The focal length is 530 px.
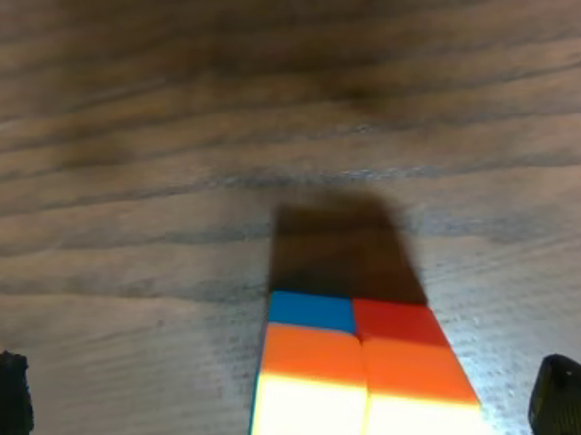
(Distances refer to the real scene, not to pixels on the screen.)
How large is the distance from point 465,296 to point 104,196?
4.50 inches

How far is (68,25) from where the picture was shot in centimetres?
14.8

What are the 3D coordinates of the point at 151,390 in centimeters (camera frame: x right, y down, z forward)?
(-4.6, 5.7, 17.3)

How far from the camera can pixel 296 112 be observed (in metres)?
0.152

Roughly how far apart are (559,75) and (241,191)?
95mm

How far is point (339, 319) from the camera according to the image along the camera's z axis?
0.477 feet

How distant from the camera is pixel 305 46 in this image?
0.147 m

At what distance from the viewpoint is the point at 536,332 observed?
0.164 metres

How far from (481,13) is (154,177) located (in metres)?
0.104

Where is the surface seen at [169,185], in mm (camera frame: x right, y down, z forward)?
(-37, -10, 157)

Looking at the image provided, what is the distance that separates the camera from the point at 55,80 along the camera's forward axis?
0.152 m

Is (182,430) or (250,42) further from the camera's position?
(182,430)

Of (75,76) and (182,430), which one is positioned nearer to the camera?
(75,76)

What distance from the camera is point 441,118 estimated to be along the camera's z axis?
0.495 ft

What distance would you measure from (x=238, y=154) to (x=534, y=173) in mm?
86

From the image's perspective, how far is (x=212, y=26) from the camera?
5.79 inches

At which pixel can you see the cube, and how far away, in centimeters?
(353, 390), 11.5 centimeters

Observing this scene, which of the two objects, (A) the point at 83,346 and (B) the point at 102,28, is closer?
(B) the point at 102,28
